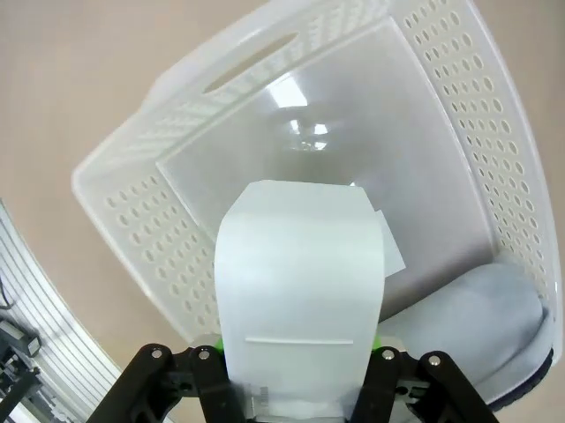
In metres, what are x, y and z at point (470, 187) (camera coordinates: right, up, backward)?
(0.125, 0.022, -0.184)

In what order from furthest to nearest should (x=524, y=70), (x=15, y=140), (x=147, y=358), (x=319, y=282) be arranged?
(x=15, y=140)
(x=524, y=70)
(x=147, y=358)
(x=319, y=282)

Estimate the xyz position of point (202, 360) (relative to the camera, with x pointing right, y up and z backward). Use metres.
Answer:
(-0.025, -0.046, -0.099)

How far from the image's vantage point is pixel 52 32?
0.655 ft

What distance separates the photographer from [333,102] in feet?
0.610

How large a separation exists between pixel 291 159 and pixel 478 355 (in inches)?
7.02

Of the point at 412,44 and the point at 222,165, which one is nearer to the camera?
the point at 412,44

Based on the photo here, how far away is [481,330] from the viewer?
0.174m

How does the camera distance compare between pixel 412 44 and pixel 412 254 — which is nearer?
pixel 412 44

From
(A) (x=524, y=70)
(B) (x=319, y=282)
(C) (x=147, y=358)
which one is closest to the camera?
(B) (x=319, y=282)

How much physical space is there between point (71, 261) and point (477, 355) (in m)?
0.353

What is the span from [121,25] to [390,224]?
24.4cm

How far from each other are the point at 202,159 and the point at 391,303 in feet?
0.555

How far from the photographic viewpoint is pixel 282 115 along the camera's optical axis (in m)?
0.195

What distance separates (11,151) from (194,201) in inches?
8.94

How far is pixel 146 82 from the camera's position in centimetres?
20.3

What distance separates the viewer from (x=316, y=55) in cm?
17.8

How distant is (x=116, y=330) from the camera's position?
0.950 ft

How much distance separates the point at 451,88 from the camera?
15.5cm

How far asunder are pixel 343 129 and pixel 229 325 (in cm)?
14.6

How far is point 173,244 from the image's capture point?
0.634ft

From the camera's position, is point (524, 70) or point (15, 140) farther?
point (15, 140)

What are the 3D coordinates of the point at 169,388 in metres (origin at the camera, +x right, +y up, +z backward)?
(-0.038, -0.058, -0.098)
